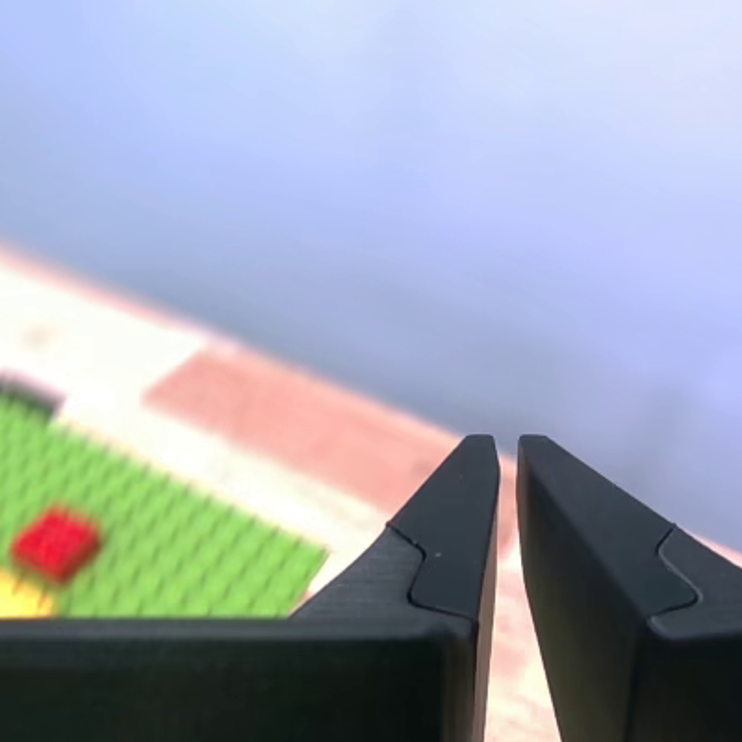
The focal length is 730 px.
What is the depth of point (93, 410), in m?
0.52
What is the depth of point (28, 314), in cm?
59.0
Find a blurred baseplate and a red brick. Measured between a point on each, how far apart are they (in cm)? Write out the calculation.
Blurred baseplate: at (160, 531), depth ≈ 43.6 cm
Red brick: at (56, 542), depth ≈ 39.7 cm
Offset across the image ≈ 4.2 cm
Depth offset = 43.6 − 39.7 = 3.9 cm
Total distance = √(offset across the image² + depth offset²) = √(4.2² + 3.9²) = 5.7 cm
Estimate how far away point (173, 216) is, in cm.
124.8
